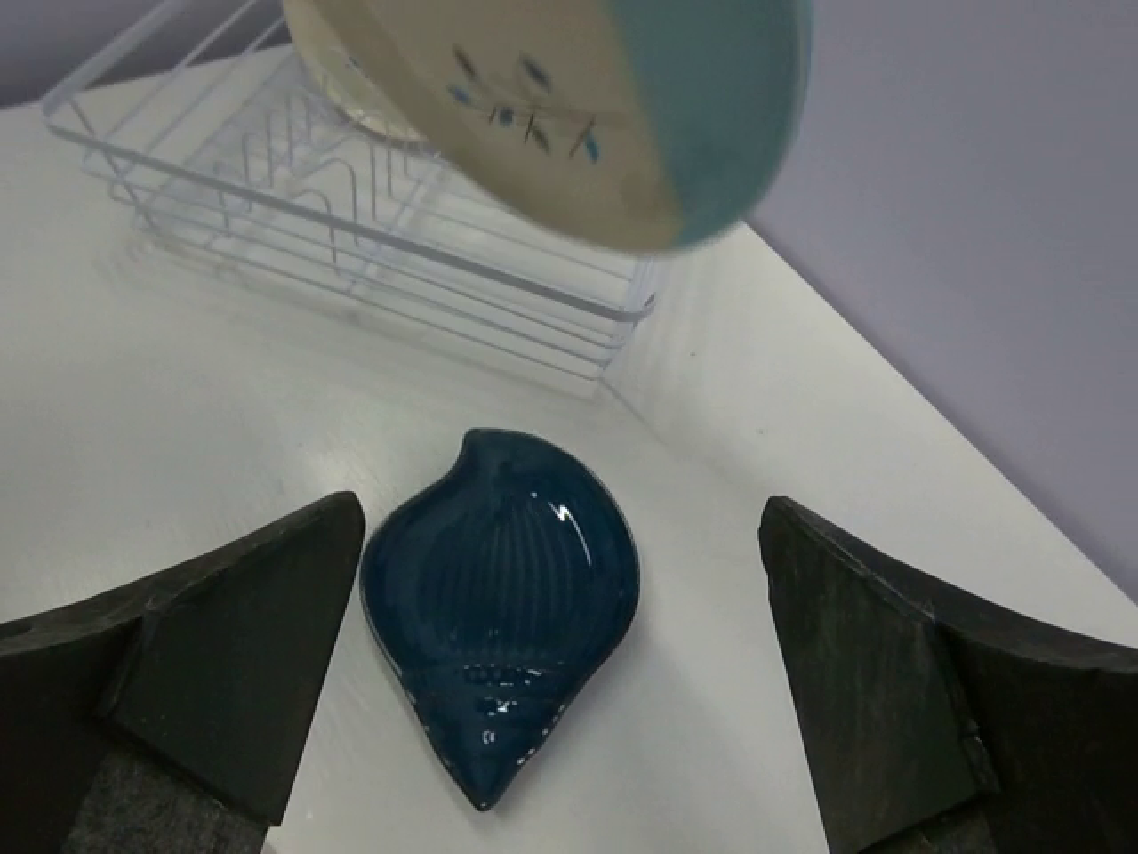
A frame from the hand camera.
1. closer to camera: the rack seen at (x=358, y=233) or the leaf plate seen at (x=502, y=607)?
The leaf plate is nearer.
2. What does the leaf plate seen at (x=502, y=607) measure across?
roughly 15 cm
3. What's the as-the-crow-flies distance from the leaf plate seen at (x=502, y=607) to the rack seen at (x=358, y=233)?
Around 30 cm, point to point.
